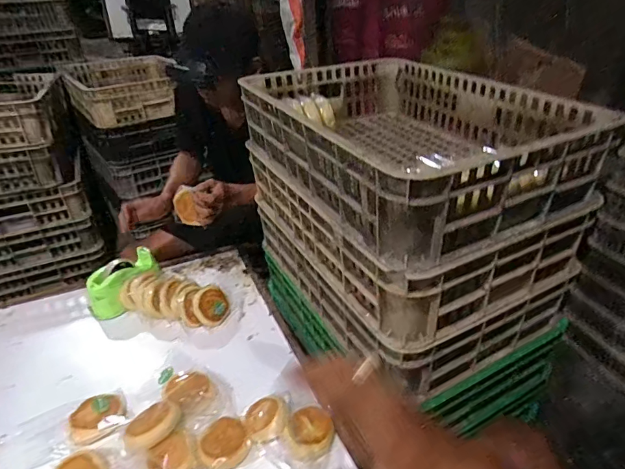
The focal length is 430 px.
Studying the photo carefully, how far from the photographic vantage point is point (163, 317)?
3.660 ft

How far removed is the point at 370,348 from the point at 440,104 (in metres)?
0.56

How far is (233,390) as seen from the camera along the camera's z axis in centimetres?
91.5

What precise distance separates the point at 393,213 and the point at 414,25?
1386mm

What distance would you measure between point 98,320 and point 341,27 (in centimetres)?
175.9

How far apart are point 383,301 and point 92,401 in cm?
64.2

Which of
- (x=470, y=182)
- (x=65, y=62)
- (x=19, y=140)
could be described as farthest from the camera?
(x=65, y=62)

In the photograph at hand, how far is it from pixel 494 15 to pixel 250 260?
1111 mm

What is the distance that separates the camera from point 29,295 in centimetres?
145.0

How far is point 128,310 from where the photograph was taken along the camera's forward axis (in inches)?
43.93

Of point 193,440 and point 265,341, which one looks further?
point 265,341

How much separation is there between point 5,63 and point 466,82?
6.067 ft

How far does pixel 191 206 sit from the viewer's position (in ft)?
3.47

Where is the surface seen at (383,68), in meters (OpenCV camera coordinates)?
(0.171, -0.395, 1.007)

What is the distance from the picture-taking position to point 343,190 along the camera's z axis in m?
0.60

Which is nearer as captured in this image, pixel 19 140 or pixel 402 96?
pixel 402 96

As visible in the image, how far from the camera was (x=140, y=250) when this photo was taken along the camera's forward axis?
1232 mm

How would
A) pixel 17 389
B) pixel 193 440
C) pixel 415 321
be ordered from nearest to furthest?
pixel 415 321
pixel 193 440
pixel 17 389

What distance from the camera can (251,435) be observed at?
2.623ft

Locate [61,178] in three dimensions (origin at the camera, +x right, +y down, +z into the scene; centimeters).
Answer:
(-79.1, -17.8, 144.0)

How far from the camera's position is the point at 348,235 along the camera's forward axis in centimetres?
60.5

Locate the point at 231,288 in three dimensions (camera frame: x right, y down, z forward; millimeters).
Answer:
(-221, 151, 1216)

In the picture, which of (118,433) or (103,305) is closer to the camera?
(118,433)
